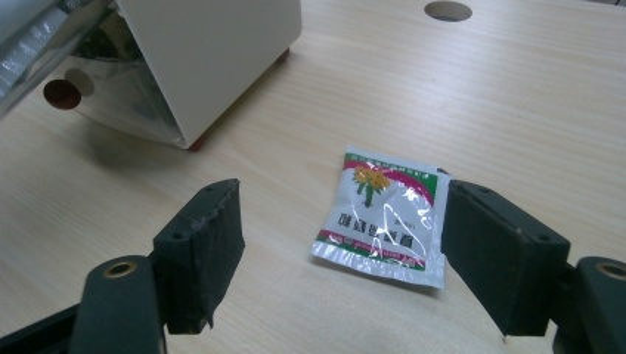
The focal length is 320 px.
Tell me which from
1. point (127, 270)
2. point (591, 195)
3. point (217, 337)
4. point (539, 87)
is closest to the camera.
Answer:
point (127, 270)

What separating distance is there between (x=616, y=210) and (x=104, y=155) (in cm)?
33.3

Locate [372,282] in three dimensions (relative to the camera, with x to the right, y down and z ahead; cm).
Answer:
(3.1, 5.5, 16.7)

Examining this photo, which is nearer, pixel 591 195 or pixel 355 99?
pixel 591 195

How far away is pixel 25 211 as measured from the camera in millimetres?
202

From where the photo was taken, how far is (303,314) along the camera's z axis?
0.520ft

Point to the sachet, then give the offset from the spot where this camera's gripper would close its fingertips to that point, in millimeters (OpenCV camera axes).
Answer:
(384,220), offset (32, 18, 70)

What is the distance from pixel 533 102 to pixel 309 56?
0.19m

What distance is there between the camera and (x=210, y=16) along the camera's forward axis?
7.14 inches

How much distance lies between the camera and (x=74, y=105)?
188 mm

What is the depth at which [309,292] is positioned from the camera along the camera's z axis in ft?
0.54

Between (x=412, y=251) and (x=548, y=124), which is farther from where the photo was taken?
(x=548, y=124)

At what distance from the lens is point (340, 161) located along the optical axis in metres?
0.22

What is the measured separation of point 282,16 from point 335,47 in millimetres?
73

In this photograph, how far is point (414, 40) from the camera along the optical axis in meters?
0.31

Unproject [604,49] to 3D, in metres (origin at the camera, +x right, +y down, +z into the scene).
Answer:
(0.263, -0.115, 0.287)

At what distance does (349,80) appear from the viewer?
0.891 ft

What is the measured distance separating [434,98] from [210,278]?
9.20 inches
